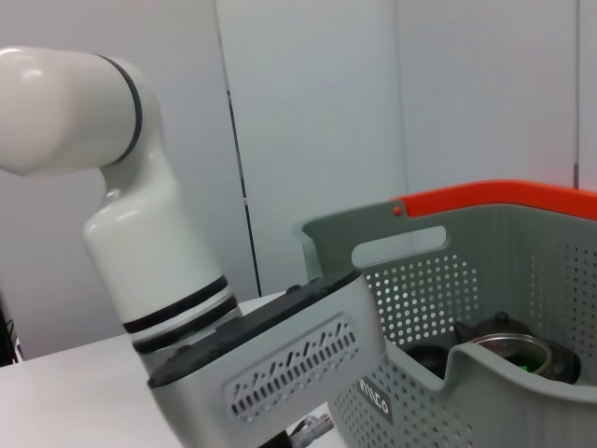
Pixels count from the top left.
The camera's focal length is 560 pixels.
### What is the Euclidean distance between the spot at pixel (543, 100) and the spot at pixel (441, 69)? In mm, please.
approx. 197 millimetres

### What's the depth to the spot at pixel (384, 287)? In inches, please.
approx. 23.2 inches

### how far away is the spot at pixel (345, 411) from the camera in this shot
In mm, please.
approx. 489 millimetres

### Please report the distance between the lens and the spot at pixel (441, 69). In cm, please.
approx. 77.5 centimetres

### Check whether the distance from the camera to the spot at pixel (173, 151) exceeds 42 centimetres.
yes

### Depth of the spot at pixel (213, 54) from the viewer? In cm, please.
approx. 86.7 centimetres

